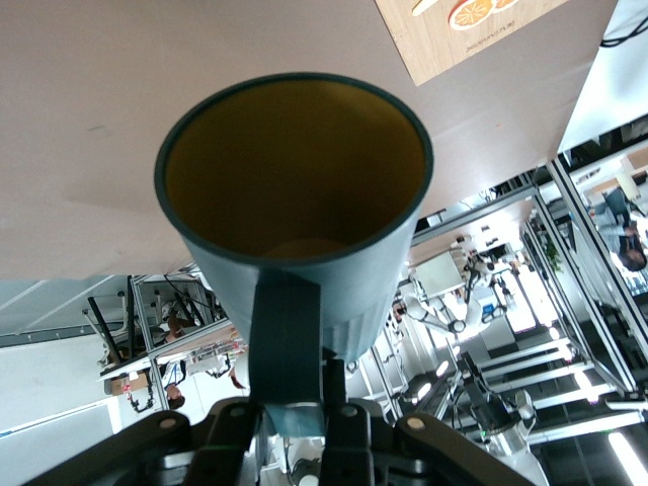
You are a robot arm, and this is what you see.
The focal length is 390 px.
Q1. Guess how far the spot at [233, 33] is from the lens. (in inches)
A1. 16.6 inches.

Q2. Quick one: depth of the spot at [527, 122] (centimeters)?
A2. 99.3 centimeters.

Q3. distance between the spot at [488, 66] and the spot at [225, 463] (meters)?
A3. 0.745 meters.

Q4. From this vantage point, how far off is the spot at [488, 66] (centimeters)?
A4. 66.8 centimeters.

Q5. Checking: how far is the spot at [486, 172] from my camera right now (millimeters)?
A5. 1326 millimeters.

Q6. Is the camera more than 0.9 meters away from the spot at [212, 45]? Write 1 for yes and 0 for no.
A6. 0

